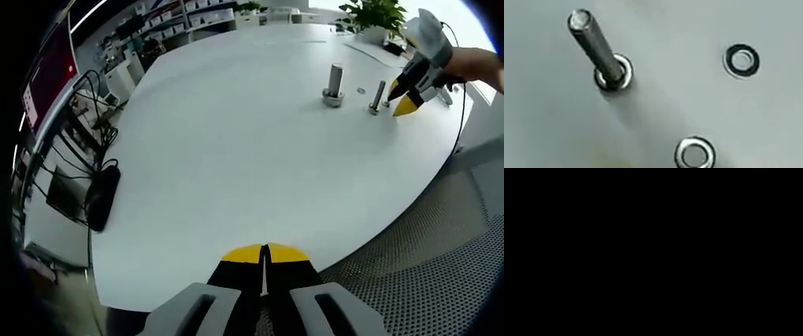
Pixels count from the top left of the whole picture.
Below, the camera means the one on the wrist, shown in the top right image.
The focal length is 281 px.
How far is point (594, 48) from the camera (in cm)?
10.3
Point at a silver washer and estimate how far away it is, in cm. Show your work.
Pixel: (695, 156)
Opposite edges: (673, 156), (715, 156)
Apparent size = 715 − 673 = 42 px
Physical size ≈ 2.0 cm
Distance = focal length × physical size ÷ apparent size = 281 × 2.0 ÷ 42 = 13.4 cm
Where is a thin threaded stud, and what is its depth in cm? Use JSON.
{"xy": [594, 50], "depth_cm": 10.5}
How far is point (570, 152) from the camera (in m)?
0.13
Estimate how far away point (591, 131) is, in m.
0.14
